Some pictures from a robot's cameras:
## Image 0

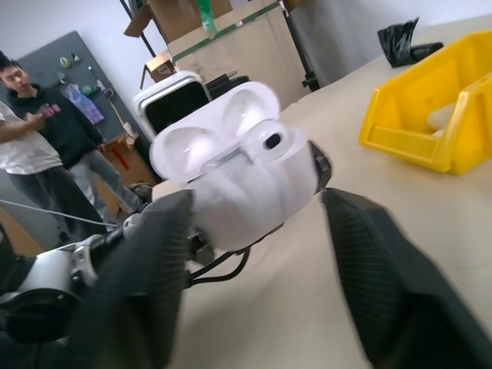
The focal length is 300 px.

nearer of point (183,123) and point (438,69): point (183,123)
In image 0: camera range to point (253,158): 0.11 m
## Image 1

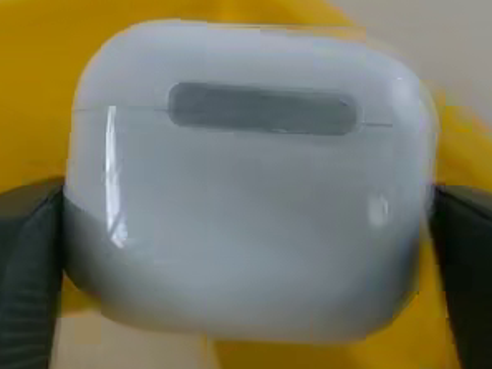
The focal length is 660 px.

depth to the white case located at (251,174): 0.09 m
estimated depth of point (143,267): 0.09 m
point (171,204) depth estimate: 0.09 m
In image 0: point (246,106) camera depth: 0.13 m
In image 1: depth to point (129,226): 0.09 m
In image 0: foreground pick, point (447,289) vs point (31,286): point (447,289)
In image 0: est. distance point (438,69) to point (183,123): 0.35 m
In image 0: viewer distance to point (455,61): 0.35 m
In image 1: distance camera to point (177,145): 0.09 m
